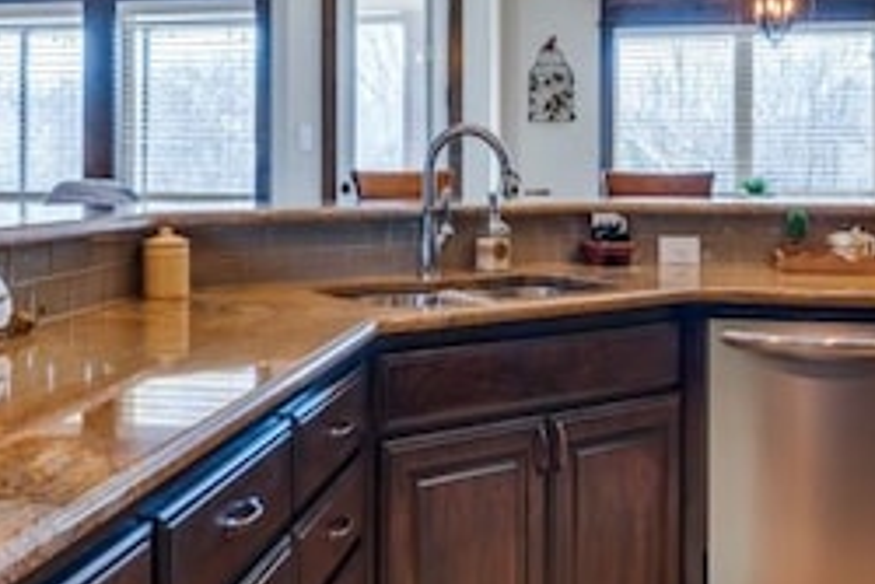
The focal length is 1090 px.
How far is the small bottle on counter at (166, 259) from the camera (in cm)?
238.7
